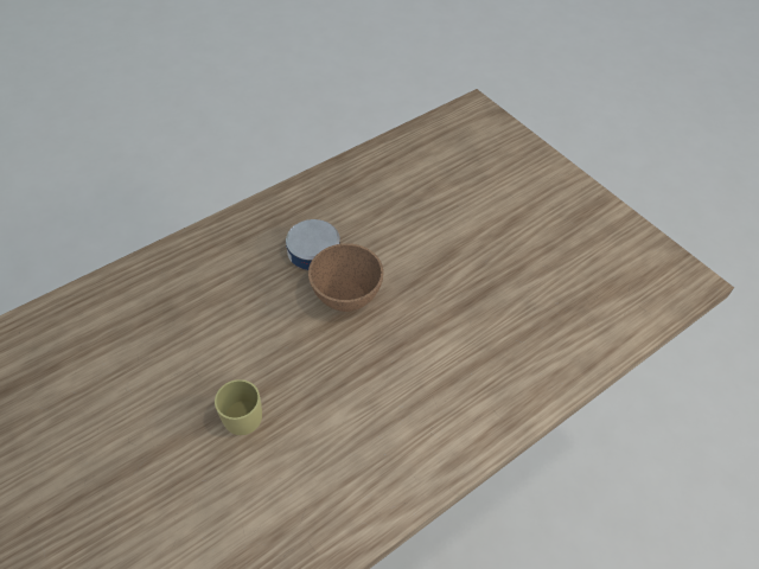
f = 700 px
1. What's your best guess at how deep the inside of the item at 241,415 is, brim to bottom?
50 millimeters.
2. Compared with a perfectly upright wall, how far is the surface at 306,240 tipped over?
90 deg.
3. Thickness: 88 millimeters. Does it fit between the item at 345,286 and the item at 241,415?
Yes.
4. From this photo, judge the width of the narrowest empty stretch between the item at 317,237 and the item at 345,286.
13 millimeters.
